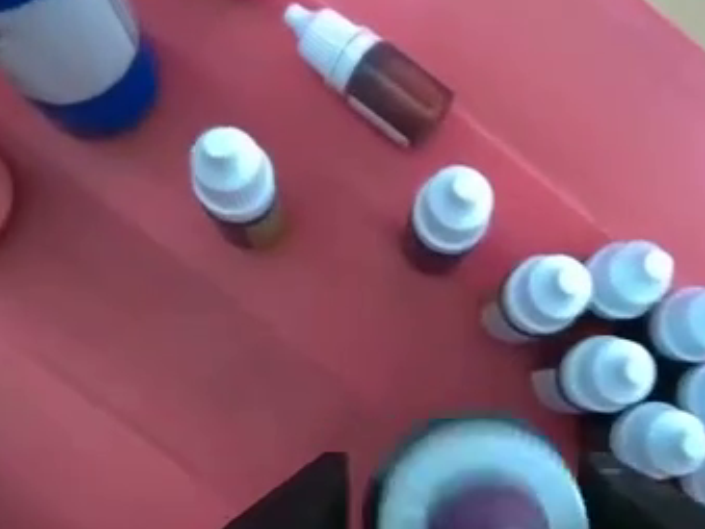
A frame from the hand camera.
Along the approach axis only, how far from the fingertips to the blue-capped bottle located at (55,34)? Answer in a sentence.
Counting only the direction the gripper points, the blue-capped bottle located at (55,34) is ahead of the jaw tips by 0.052 m.
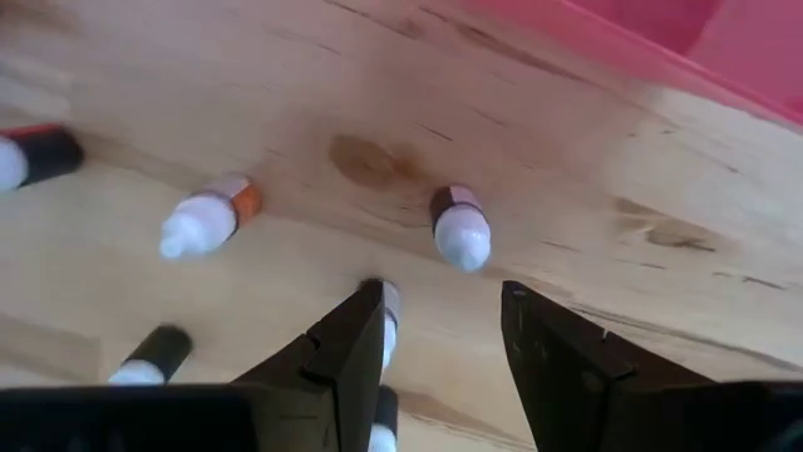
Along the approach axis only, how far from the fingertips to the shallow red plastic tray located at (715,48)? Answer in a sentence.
Counting only the direction the gripper points, the shallow red plastic tray located at (715,48) is ahead of the jaw tips by 0.054 m.
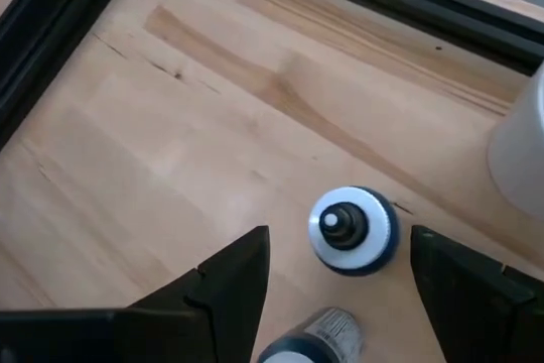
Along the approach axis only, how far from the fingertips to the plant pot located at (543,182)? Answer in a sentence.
Counting only the direction the gripper points, the plant pot located at (543,182) is ahead of the jaw tips by 0.032 m.
